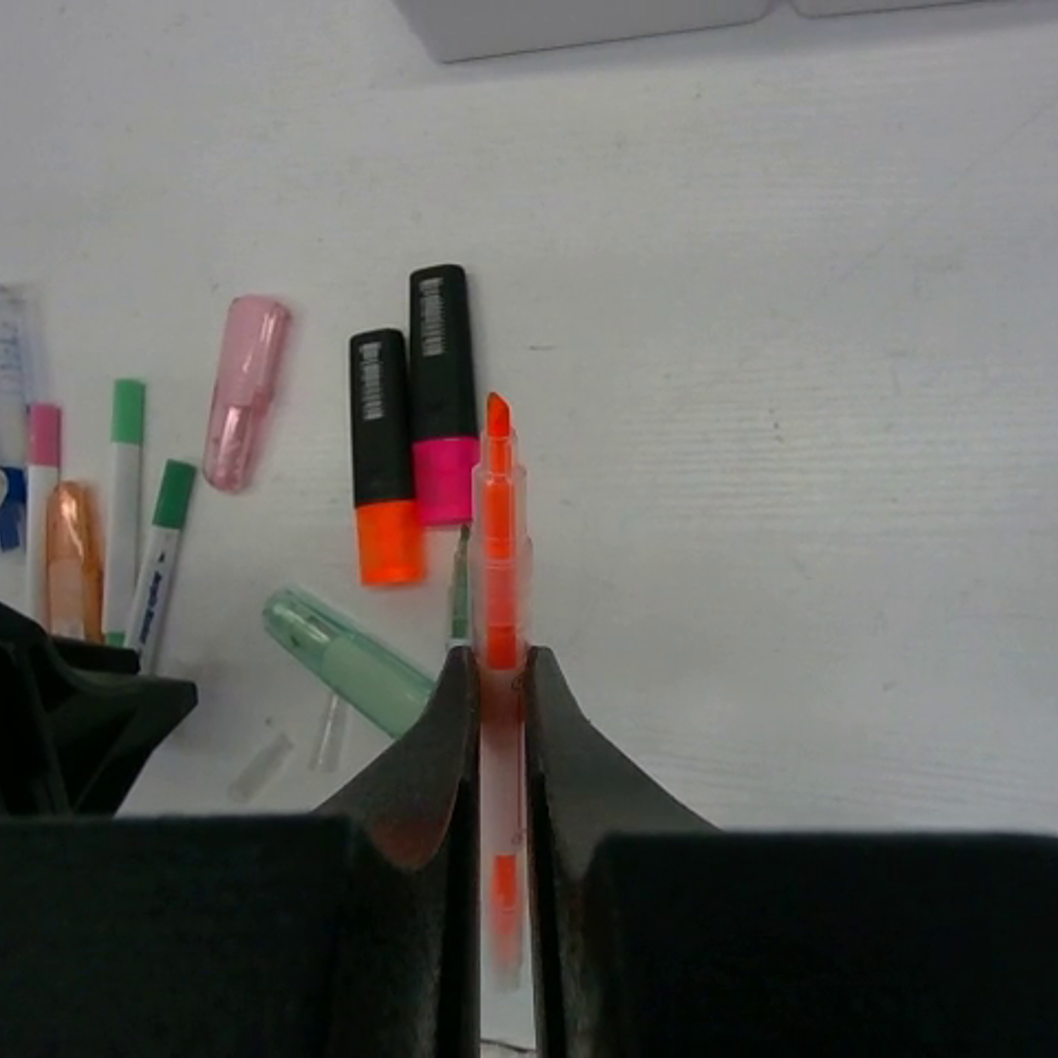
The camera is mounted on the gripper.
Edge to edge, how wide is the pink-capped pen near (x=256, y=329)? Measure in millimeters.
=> Approximately 26 millimeters
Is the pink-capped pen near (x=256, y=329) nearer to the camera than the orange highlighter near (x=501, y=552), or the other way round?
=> The orange highlighter
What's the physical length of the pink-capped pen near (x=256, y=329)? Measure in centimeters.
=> Approximately 8.4 centimeters
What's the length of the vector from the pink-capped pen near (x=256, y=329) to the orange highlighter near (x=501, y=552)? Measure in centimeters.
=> Approximately 28.2 centimeters
